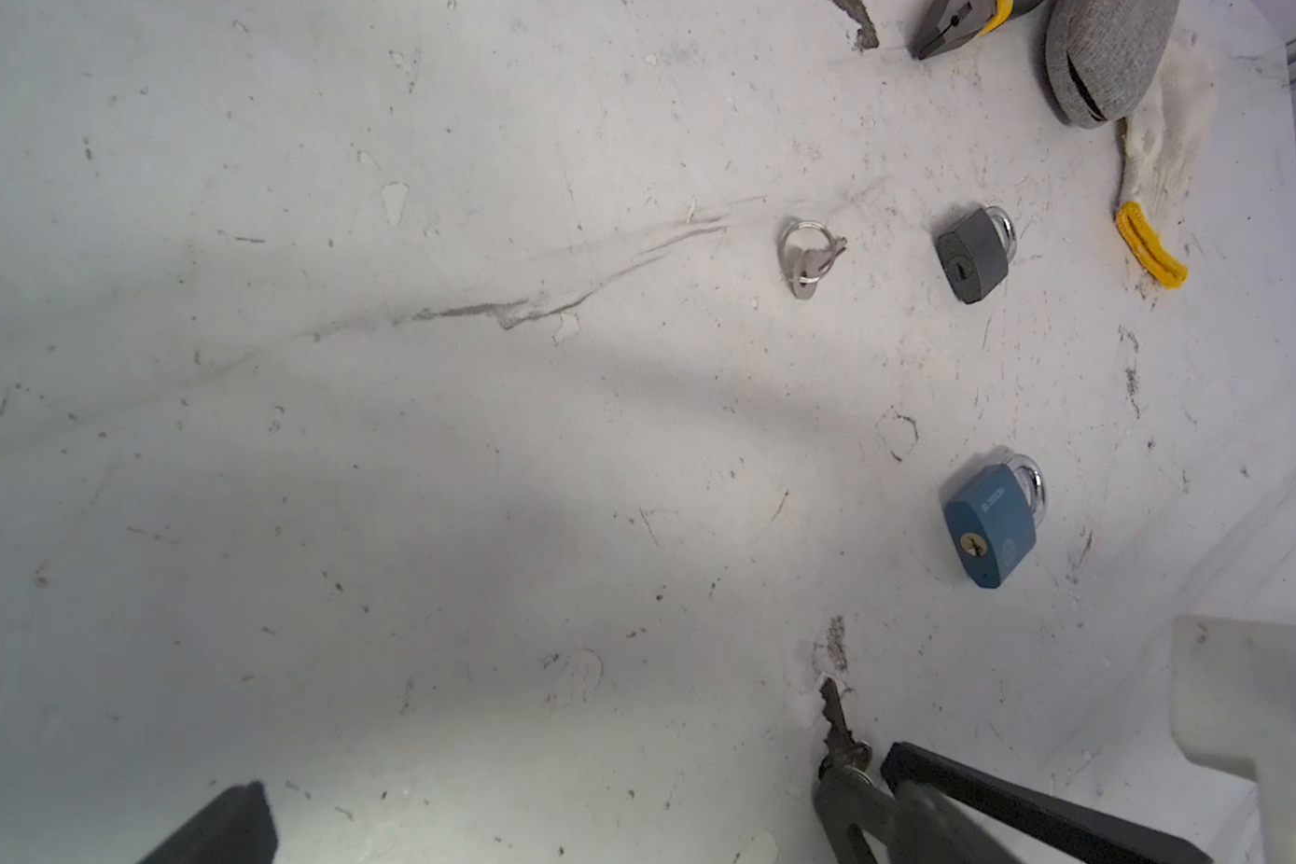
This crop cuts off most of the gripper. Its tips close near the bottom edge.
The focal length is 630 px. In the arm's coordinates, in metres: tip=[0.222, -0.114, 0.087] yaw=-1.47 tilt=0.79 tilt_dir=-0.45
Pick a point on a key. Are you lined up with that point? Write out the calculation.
Key: at (835, 722)
Going straight down, the gripper lands at: (446, 737)
Error right in the picture ≈ 0.138 m
Error up in the picture ≈ -0.009 m, after correcting for the viewing angle (in raw pixels, the point is above the landing spot)
Picture right, in the arm's axes = (cos(yaw), sin(yaw)) = (cos(-1.47), sin(-1.47)) = (0.101, -0.995)
Picture up, in the arm's axes = (-sin(yaw), cos(yaw)) = (0.995, 0.101)
Move = error right × picture right + error up × picture up = 0.138 × (0.101, -0.995) + (-0.009) × (0.995, 0.101) = (0.005, -0.138) m
Target = tip + move = (0.222, -0.114) + (0.005, -0.138) = (0.227, -0.252) m
Distance to move = √(0.005² + (-0.138)²) = 0.138 m
Lined up (within 0.02 m)? 0.138 ≥ 0.02, so no
